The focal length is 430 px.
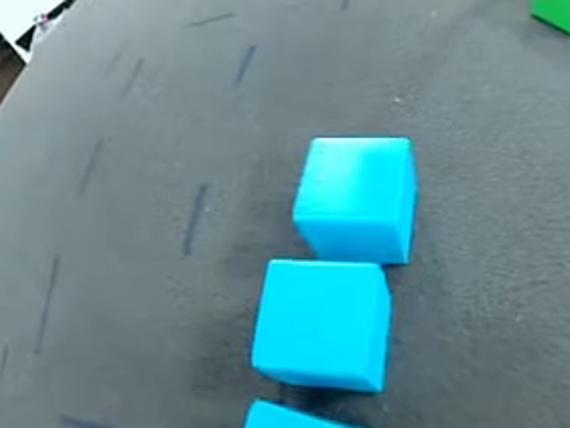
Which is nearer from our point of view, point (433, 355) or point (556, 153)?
point (433, 355)

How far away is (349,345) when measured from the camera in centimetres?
9.8

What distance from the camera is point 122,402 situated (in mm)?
146

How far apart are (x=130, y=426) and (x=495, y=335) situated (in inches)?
5.28

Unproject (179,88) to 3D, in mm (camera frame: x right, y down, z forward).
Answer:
(-61, -71, 227)

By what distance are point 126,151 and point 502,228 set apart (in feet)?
0.60

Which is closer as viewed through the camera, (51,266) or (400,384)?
(400,384)

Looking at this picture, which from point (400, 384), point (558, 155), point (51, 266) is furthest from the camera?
point (51, 266)

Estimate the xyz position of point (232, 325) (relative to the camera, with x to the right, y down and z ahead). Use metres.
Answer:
(-0.019, 0.037, 0.145)

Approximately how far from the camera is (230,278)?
154mm

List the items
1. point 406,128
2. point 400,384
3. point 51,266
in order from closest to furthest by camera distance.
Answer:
1. point 400,384
2. point 406,128
3. point 51,266

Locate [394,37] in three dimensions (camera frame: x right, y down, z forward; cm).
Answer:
(4.7, -8.9, 19.4)

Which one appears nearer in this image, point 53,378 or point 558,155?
point 558,155

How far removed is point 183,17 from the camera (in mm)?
276

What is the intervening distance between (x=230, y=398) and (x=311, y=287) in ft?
0.18

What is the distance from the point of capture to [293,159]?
0.17m

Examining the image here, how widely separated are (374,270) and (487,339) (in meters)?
0.04

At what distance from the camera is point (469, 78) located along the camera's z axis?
167 millimetres

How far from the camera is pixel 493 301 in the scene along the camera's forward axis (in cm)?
11.8

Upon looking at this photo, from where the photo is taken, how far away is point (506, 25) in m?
0.18

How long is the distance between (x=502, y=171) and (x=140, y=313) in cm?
14.7

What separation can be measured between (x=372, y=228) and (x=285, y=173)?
0.06 m

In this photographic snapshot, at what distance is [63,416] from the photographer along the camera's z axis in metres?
0.15
